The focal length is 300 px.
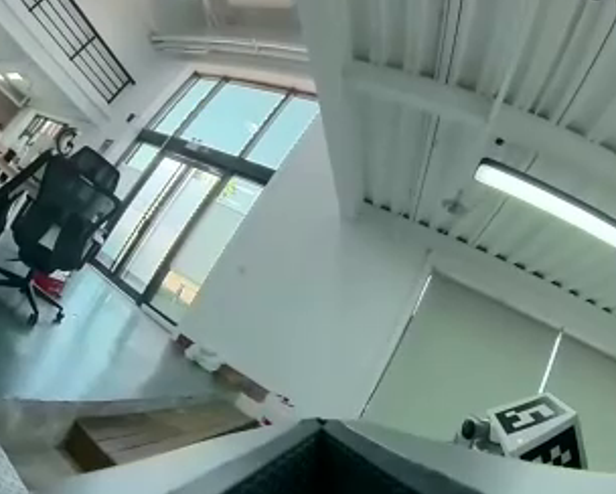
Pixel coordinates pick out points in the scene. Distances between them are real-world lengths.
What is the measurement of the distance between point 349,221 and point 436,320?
1538 mm

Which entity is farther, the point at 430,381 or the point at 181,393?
the point at 430,381

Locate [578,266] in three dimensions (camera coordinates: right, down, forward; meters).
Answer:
(2.571, 0.138, 2.336)

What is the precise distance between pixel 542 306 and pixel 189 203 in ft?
16.365

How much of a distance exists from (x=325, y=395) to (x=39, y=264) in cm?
272.8

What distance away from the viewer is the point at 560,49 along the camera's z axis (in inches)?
43.72

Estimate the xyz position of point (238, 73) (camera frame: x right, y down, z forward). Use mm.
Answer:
(-1330, -3301, 5430)

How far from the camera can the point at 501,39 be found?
4.184 feet

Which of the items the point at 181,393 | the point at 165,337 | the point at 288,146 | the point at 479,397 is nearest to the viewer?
the point at 181,393

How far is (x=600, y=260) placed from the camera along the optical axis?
2.078 metres

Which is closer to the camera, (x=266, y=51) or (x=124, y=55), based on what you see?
(x=266, y=51)

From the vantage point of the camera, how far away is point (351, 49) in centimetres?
185.2

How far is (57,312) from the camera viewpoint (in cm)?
188.3

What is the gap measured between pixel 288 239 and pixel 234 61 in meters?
3.937

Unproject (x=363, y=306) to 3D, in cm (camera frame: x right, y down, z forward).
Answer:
(60.8, 65.0, 326.3)

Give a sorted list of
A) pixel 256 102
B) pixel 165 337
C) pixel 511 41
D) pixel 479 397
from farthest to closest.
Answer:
pixel 256 102, pixel 165 337, pixel 479 397, pixel 511 41

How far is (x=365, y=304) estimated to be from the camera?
10.724 feet

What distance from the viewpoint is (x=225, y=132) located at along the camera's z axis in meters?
5.108

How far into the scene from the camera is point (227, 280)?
3669 mm

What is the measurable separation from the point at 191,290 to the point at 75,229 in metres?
2.482

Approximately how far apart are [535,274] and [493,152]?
6.125 feet

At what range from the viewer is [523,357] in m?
2.809

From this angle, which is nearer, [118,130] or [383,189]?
[383,189]
